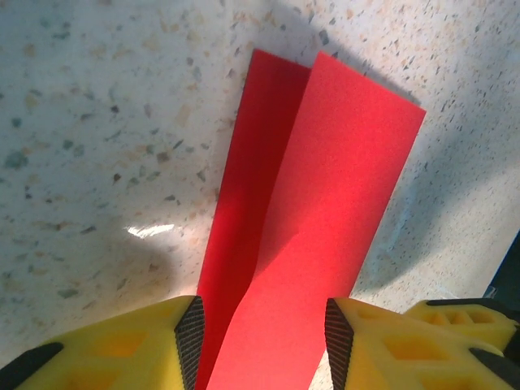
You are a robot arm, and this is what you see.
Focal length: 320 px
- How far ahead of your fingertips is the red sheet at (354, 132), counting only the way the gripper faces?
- 1.8 in
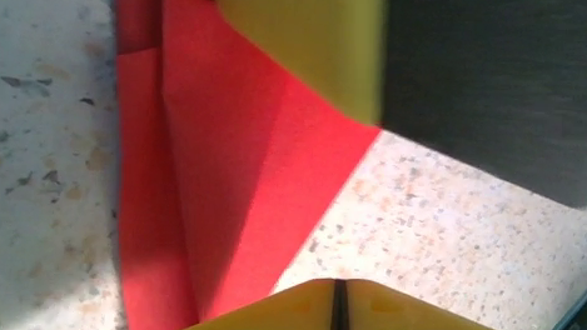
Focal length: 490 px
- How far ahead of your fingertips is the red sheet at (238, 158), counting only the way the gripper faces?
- 0.9 in
